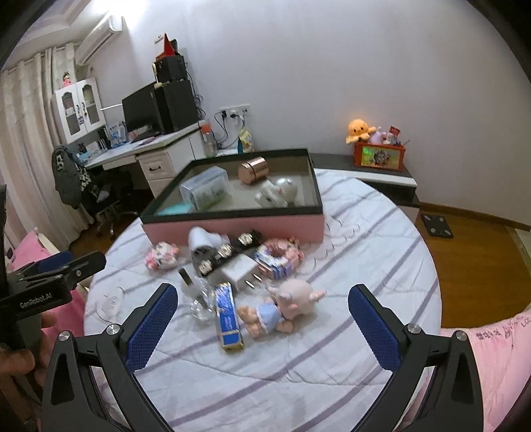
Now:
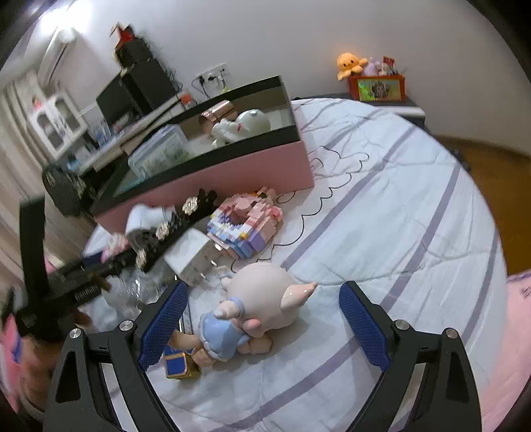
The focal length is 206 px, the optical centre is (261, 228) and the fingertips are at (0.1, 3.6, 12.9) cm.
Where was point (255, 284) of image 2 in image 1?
[297, 288]
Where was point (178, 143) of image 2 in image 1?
[222, 184]
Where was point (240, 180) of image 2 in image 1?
[278, 230]
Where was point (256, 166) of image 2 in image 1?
[292, 224]
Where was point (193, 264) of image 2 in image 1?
[245, 276]
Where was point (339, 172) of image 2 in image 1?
[339, 235]
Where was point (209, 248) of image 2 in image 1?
[256, 269]
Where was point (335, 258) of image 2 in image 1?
[332, 283]
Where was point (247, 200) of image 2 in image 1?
[284, 244]
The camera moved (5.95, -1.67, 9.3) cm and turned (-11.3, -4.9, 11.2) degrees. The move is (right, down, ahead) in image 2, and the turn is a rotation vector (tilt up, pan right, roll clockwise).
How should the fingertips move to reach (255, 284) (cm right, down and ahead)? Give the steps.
Match in image 1: (297, 288)
Lens distortion: small
Corrected for the turn = (297, 288) rotated by (11.3, 4.9, -11.2) degrees = (321, 237)
Shift in x = 321 - 255 = 66 px
Pixels from centre = 321 - 261 = 60 px
Depth = (focal length * move right - pixels from centre * move ahead) / shift = (206 * 5.95 - 60 * 9.3) / 66 = (1225.7 - 558) / 66 = 667.7 / 66 = 10.1 cm
Right of the camera = (x - centre x) * depth / focal length = (255 - 261) * 10.1 / 206 = -0.3 cm
Down from the camera = (y - centre y) * depth / focal length = (284 - 228) * 10.1 / 206 = 2.7 cm
Offset = (right, down, depth) - fingertips = (-0.3, 2.7, 10.1) - (0.1, 3.6, 12.9) = (-0.4, -0.9, -2.8) cm
If I closed now, would that point be between the fingertips? maybe
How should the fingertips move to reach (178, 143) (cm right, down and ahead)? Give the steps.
Match in image 1: (222, 184)
Lens distortion: too large to triangulate
Depth: about 26.8 cm
Right of the camera: about -12.4 cm
Down from the camera: about -12.5 cm
Offset = (right, down, depth) - fingertips = (-12.4, -12.5, 26.8) - (0.1, 3.6, 12.9) = (-12.5, -16.1, 13.9) cm
If I closed now, would that point be between the fingertips? no
